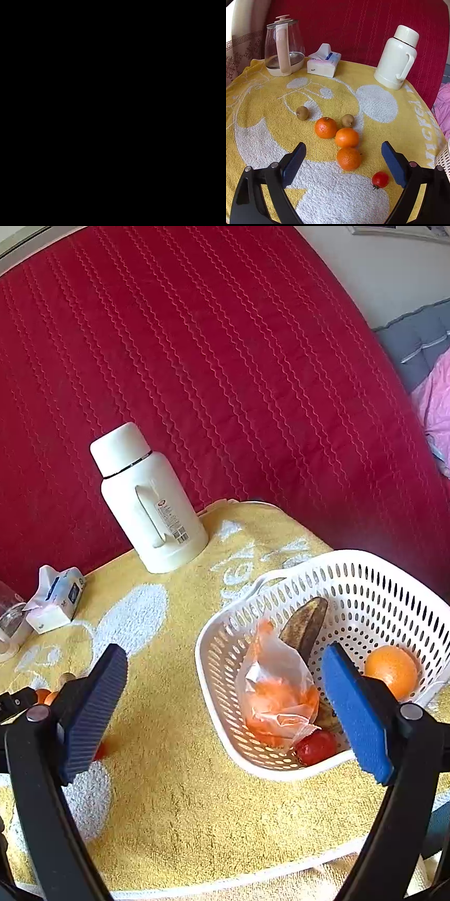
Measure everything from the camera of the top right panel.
Prompt: depth from camera for the small tomato @ 380,179
Answer in cm. Number only.
Response: 12.8

Prompt: I need the actual distance from the yellow towel @ 258,107 to the small tomato @ 380,179, not the on-screen one. Answer in cm. Number only.
Response: 28.9

Prompt: How far back from the lens is the white thermos @ 398,58, in cm? Number only.
Response: 27.0

Prompt: which is deeper the yellow towel @ 258,107 or the tissue box @ 324,64
Response: tissue box

Prompt: closest to cam between the point at 304,178 and the point at 285,136?
Response: point at 304,178

